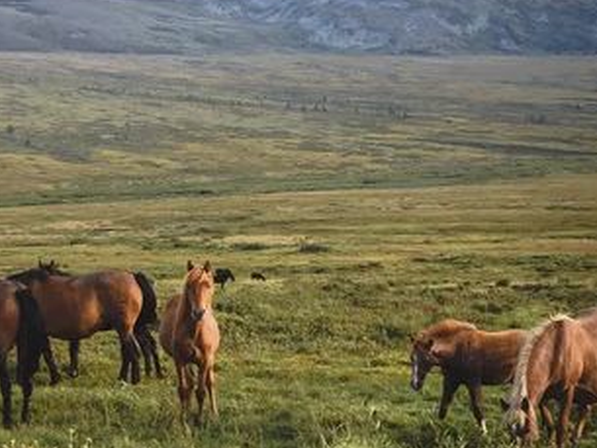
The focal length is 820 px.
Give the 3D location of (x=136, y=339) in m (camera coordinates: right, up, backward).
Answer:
(-3.23, -2.30, -16.01)

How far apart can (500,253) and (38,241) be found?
90.1 feet

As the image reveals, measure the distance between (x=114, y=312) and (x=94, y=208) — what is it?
59.0 m

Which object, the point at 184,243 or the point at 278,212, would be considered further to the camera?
the point at 278,212

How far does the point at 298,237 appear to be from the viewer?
50.9 m

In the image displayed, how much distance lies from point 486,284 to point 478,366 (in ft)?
58.3

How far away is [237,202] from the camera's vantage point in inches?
2941

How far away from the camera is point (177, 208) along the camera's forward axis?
70.5m

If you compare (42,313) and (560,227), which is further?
(560,227)

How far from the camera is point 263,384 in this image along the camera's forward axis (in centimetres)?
1421

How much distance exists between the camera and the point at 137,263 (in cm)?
3847

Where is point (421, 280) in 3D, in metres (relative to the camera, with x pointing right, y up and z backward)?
(4.49, -2.10, -31.10)

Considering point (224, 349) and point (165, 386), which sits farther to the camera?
point (224, 349)

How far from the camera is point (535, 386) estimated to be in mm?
10506

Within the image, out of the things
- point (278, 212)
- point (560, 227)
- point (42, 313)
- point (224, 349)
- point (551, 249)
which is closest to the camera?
point (42, 313)

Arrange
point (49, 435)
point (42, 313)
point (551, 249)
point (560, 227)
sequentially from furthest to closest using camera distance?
point (560, 227)
point (551, 249)
point (42, 313)
point (49, 435)

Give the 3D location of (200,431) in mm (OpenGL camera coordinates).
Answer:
(-1337, -2830, -11086)

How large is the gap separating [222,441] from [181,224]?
49.4 metres

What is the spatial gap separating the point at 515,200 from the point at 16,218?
42.0 metres

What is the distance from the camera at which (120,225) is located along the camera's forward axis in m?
58.8

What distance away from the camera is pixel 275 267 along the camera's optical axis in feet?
122

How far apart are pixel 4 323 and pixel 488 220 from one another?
5111cm

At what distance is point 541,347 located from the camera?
1067 centimetres
